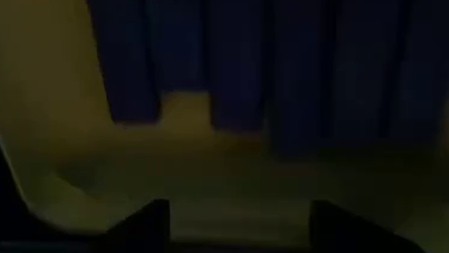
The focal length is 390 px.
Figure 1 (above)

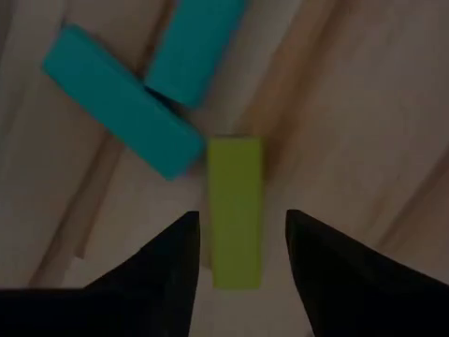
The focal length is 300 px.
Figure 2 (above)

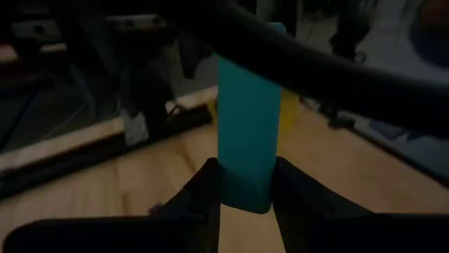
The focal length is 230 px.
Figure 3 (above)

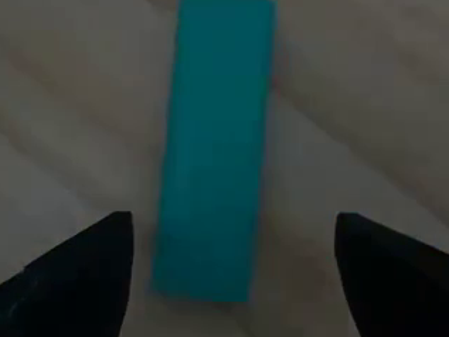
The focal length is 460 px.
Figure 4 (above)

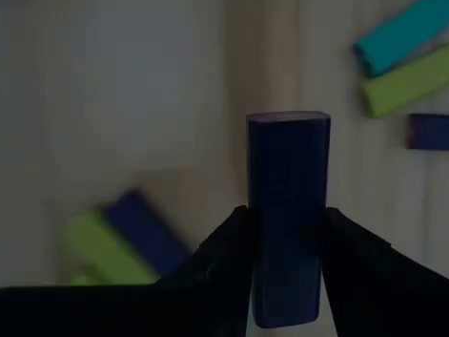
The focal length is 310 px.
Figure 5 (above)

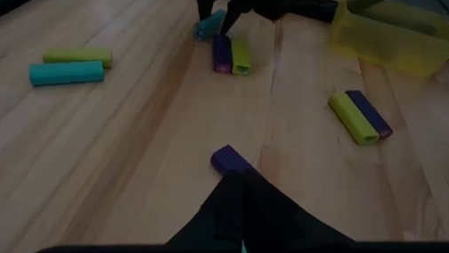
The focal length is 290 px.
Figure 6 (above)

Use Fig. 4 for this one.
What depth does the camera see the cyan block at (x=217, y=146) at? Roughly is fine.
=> About 118 mm
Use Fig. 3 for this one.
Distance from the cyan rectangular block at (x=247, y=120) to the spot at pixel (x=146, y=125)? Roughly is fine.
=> About 479 mm
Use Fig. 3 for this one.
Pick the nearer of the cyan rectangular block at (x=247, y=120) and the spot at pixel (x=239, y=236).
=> The cyan rectangular block at (x=247, y=120)
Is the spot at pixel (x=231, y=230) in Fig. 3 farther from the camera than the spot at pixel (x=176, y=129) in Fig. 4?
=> Yes
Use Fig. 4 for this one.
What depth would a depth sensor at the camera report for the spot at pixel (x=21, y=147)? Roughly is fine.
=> About 132 mm
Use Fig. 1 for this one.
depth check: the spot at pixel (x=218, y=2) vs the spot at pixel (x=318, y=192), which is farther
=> The spot at pixel (x=318, y=192)
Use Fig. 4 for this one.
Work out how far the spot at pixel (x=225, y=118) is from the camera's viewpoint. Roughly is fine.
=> About 119 mm
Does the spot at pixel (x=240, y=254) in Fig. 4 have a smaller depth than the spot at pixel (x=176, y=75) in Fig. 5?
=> Yes
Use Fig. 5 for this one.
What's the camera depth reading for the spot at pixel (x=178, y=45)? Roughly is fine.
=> About 203 mm
